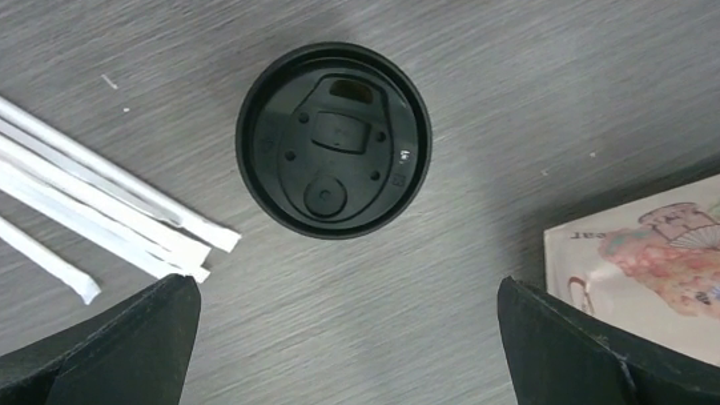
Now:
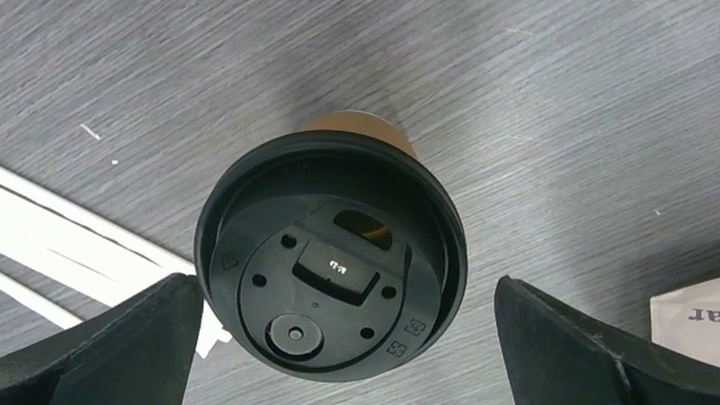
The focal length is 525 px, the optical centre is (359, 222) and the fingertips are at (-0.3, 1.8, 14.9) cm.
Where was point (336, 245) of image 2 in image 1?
[335, 112]
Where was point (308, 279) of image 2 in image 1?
[323, 145]
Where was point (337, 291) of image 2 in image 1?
[345, 149]
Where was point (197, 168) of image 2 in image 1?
[199, 119]
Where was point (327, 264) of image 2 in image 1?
[334, 129]
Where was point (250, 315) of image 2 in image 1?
[290, 186]
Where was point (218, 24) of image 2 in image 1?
[233, 4]
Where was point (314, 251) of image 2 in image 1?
[323, 120]
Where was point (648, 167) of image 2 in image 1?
[536, 137]
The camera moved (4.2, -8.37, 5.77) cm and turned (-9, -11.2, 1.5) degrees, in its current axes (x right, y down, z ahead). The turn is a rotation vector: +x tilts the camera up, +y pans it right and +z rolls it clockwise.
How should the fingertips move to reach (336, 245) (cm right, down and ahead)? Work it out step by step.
Same point in image 1: (335, 112)
Lens distortion: small
Without the rotation = (335, 112) rotated by (9, 11.2, -1.5) degrees = (436, 20)
Disparity in y = 20 - 245 = -225 px
Pixels from centre = 20 - 222 = -202 px
Depth = (focal length · move down - pixels from centre · move ahead) / disparity = (525 · (-8.37) - (-202) · 5.77) / (-225) = (-4394.25 - (-1165.54)) / (-225) = -3228.71 / (-225) = 14.3 cm
Right of the camera = (x - centre x) · depth / focal length = (336 - 359) · 14.3 / 525 = -0.6 cm
Down from the camera = (y - centre y) · depth / focal length = (245 - 222) · 14.3 / 525 = 0.6 cm
Offset = (right, down, depth) - fingertips = (-0.6, 0.6, 14.3) - (-0.3, 1.8, 14.9) = (-0.3, -1.2, -0.6) cm
Is that point where the fingertips would close? maybe
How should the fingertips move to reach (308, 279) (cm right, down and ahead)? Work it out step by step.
Same point in image 1: (323, 145)
Lens distortion: small
Without the rotation = (323, 145) rotated by (9, 11.2, -1.5) degrees = (424, 57)
Disparity in y = 57 - 279 = -222 px
Pixels from centre = 57 - 222 = -165 px
Depth = (focal length · move down - pixels from centre · move ahead) / disparity = (525 · (-8.37) - (-165) · 5.77) / (-222) = (-4394.25 - (-952.05)) / (-222) = -3442.2 / (-222) = 15.5 cm
Right of the camera = (x - centre x) · depth / focal length = (308 - 359) · 15.5 / 525 = -1.5 cm
Down from the camera = (y - centre y) · depth / focal length = (279 - 222) · 15.5 / 525 = 1.7 cm
Offset = (right, down, depth) - fingertips = (-1.5, 1.7, 15.5) - (-0.3, 1.8, 14.9) = (-1.2, -0.1, 0.6) cm
Is that point where the fingertips would close? yes
